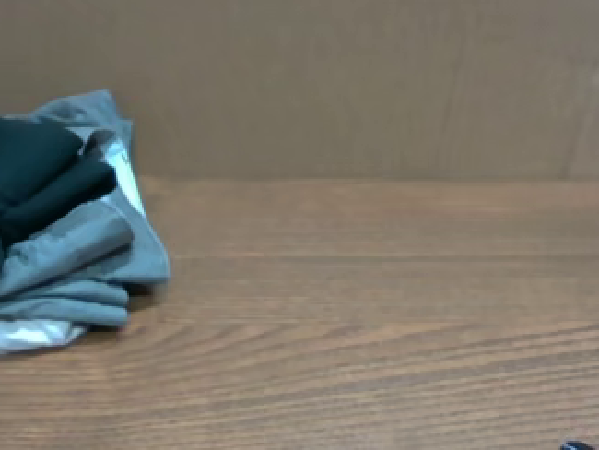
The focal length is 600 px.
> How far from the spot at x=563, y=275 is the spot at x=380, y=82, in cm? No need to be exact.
As the crow flies, the spot at x=380, y=82 to the spot at x=563, y=275 is 24 centimeters.
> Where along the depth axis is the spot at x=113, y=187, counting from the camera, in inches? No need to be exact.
The spot at x=113, y=187 lies at roughly 16 inches from the camera.
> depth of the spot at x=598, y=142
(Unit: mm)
The depth of the spot at x=598, y=142 is 641 millimeters.
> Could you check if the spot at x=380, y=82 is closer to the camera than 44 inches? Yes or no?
yes
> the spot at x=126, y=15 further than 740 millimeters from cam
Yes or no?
no
